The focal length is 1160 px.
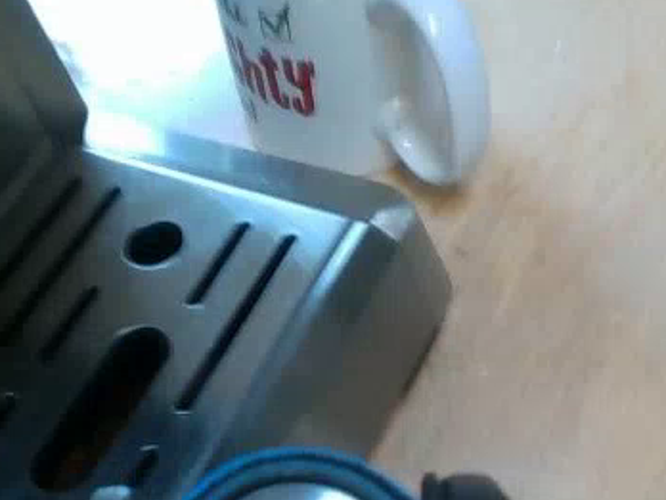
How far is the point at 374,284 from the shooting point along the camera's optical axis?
33.3 cm

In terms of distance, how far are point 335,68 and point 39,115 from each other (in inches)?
3.96

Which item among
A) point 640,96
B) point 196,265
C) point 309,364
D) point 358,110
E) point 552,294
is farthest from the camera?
point 640,96

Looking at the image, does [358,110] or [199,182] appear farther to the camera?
[358,110]

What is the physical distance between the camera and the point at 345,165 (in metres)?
0.432

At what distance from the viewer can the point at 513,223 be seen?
411 mm

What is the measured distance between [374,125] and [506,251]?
2.56 inches

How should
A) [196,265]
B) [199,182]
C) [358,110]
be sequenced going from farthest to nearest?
[358,110], [199,182], [196,265]

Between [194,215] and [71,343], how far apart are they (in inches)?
2.21

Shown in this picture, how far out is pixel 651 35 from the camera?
18.35 inches

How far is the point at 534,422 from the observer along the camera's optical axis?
0.354 metres

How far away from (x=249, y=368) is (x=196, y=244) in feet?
0.169

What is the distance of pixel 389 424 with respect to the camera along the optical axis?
360mm

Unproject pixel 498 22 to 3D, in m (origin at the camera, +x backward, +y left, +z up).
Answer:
(-0.487, -0.067, 0.093)

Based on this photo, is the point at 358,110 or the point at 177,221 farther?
the point at 358,110

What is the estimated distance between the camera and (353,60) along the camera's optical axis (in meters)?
0.395

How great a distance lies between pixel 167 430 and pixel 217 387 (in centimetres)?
1.8

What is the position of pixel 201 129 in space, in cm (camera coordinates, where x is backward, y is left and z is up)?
(-46.8, 5.3, 4.9)

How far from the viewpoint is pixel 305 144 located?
42.9 centimetres

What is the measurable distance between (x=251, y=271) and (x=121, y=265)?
0.134 feet

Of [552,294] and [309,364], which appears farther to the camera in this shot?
[552,294]

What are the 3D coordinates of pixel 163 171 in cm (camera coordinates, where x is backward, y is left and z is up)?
(-36.9, 5.4, 2.5)

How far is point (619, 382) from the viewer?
1.180ft
